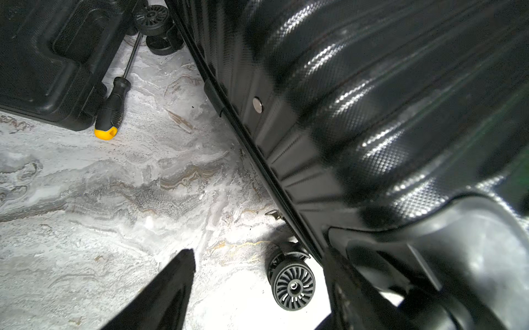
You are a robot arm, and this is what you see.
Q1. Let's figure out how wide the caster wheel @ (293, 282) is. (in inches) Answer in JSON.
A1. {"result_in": 2.1}

